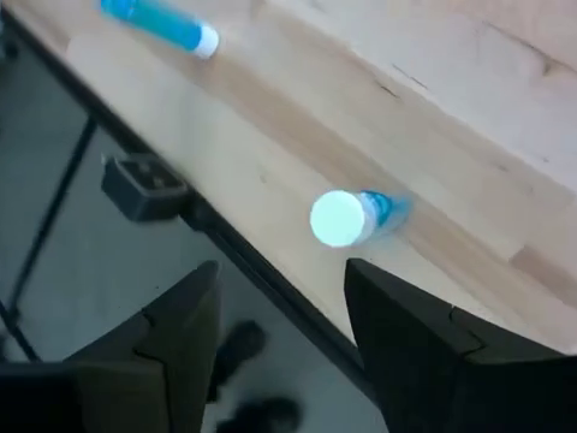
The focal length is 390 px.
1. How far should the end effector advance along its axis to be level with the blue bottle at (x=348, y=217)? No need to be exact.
about 5 centimeters
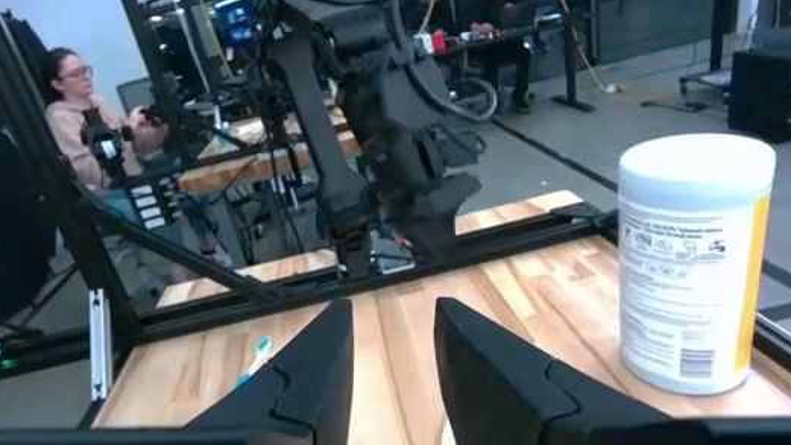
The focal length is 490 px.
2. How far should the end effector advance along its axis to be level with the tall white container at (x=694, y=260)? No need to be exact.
about 26 centimeters
